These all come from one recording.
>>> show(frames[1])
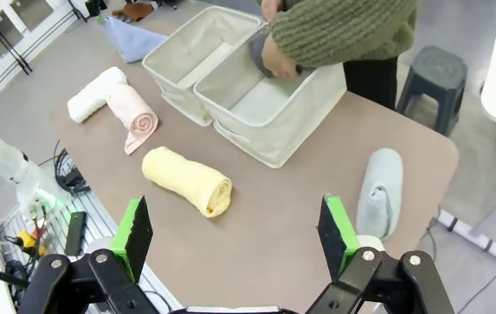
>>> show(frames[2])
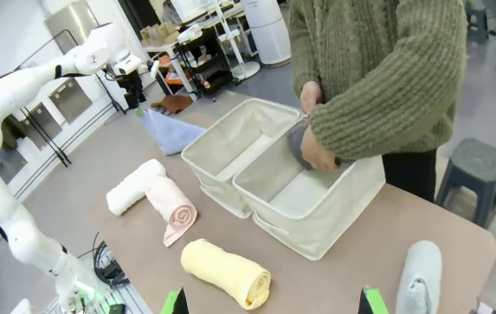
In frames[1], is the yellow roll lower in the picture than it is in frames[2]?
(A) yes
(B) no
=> (B)
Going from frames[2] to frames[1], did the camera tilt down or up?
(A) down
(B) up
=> (A)
